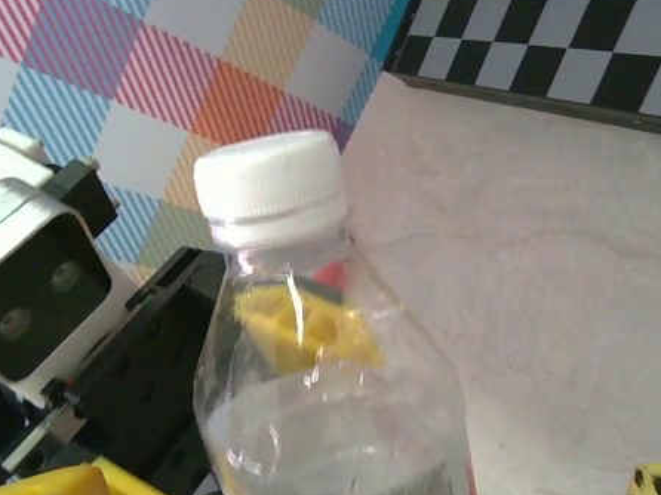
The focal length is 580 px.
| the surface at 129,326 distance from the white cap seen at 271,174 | 10.9 cm |
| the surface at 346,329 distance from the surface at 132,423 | 11.1 cm |
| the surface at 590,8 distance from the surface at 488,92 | 10.2 cm |
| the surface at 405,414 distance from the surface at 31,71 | 58.1 cm |
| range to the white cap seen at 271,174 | 11.6 cm |
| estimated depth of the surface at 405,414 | 12.0 cm |
